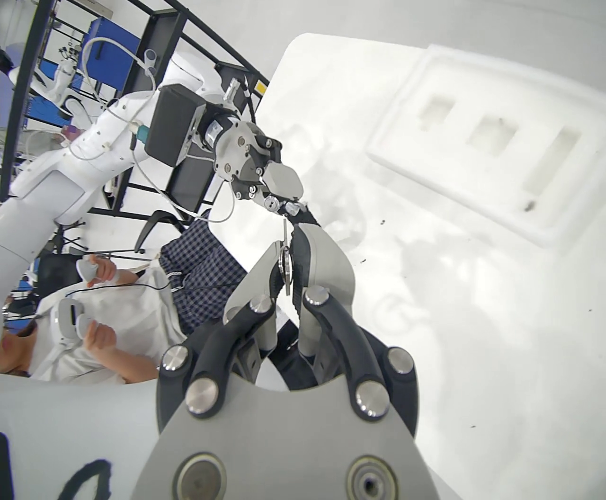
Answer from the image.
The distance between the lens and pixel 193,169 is 1.18 m.
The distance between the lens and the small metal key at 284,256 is 0.12 m.
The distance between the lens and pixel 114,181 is 0.92 m.
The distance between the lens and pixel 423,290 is 0.38 m.
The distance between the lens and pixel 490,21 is 0.81 m.
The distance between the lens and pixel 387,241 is 0.42 m.
